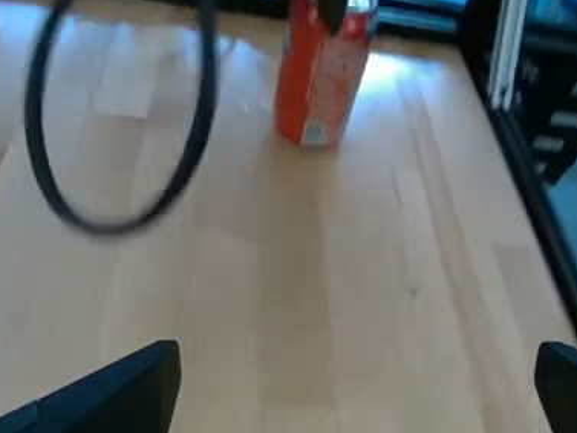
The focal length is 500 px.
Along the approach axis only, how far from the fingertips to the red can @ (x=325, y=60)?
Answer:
approx. 28.9cm
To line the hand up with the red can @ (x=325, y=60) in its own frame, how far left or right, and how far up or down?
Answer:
0.1cm left and 7.9cm up
